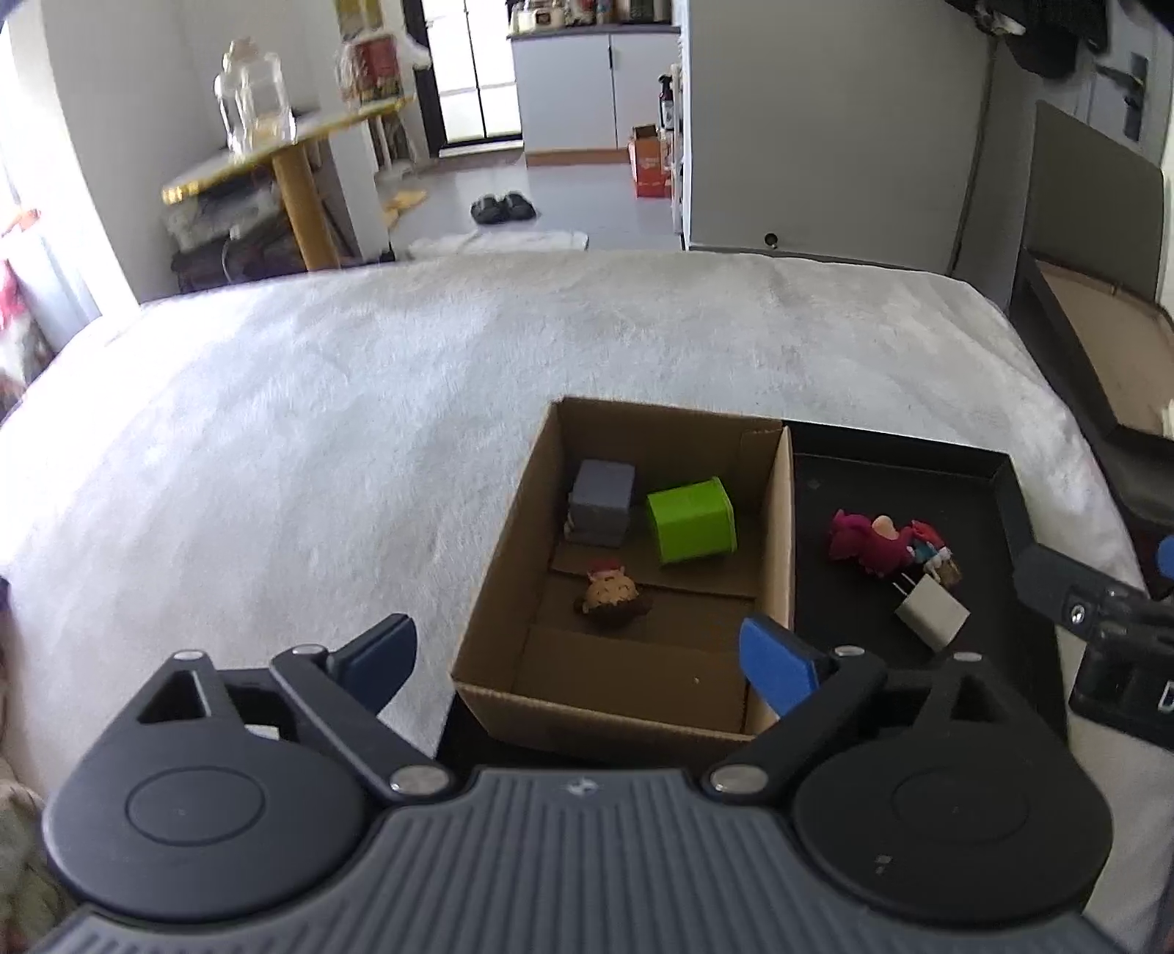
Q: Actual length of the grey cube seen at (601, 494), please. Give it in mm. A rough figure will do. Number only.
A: 56
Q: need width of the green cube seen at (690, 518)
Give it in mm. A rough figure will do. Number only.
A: 50
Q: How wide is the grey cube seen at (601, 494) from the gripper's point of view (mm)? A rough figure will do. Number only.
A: 37
